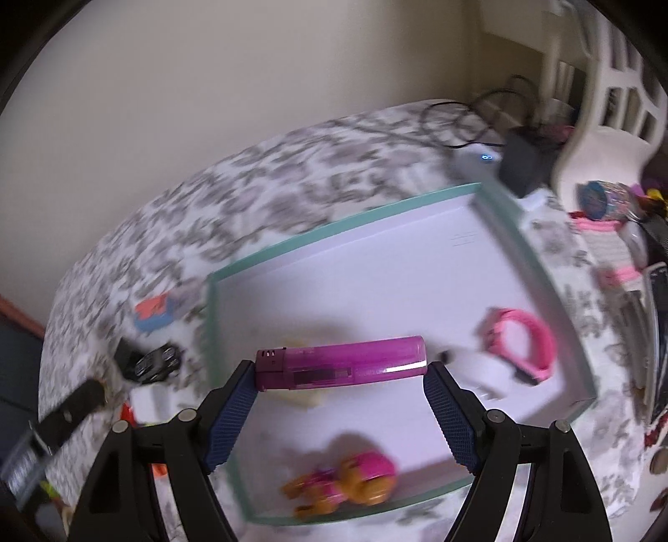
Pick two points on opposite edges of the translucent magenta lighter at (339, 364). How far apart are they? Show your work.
Physical size ≈ 2.0 cm
Edge pixels: (338, 344), (342, 386)
Apparent size = √((342 − 338)² + (386 − 344)²) = 42 px
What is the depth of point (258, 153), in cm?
37.9
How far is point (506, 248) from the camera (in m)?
0.208
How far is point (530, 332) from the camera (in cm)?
17.2
